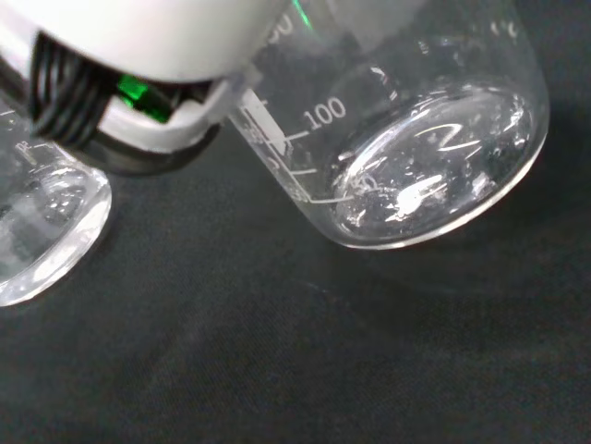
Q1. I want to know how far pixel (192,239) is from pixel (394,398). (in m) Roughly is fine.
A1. 0.09

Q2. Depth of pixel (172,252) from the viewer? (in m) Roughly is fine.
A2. 0.18

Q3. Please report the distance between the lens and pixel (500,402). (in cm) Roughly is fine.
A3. 11

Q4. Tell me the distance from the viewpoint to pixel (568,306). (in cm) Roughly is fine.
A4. 12

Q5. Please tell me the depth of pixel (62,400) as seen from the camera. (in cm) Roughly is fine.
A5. 16

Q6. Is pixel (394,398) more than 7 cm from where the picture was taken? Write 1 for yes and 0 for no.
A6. 1

